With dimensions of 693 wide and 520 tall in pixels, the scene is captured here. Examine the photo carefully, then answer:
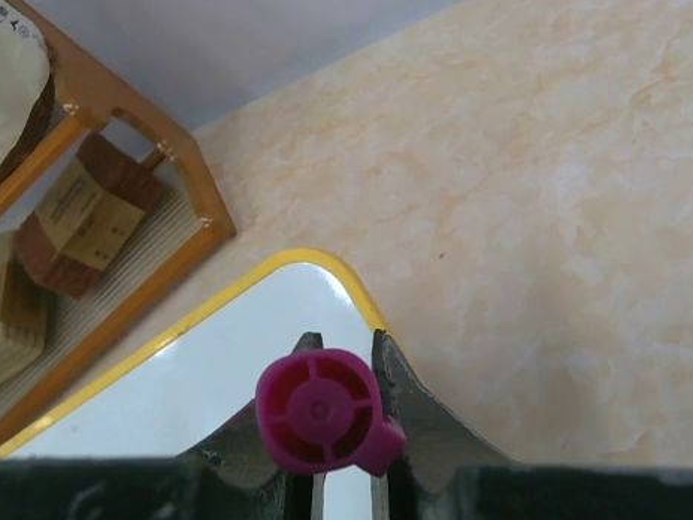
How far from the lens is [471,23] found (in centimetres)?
49.8

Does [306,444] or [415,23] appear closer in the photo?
[306,444]

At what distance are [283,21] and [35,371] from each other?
435 mm

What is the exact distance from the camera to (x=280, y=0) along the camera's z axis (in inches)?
21.48

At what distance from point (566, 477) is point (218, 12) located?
1.958 ft

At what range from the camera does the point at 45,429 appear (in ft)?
0.866

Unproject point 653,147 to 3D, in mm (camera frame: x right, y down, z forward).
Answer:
(190, -70, 353)

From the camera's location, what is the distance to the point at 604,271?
337 millimetres

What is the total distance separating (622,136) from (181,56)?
1.452ft

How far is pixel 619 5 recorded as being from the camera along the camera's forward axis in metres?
0.417

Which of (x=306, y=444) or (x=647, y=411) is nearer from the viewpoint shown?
(x=306, y=444)

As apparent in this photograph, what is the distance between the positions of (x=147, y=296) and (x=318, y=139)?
0.214 metres

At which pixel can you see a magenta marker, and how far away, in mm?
[321,416], 78 mm

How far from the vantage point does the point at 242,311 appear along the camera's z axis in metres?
0.224

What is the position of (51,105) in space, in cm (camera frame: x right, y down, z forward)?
(-24.5, -12.8, 49.4)

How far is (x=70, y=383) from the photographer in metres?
0.585

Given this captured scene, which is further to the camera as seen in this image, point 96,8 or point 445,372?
point 96,8

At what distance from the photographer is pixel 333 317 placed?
0.697 ft
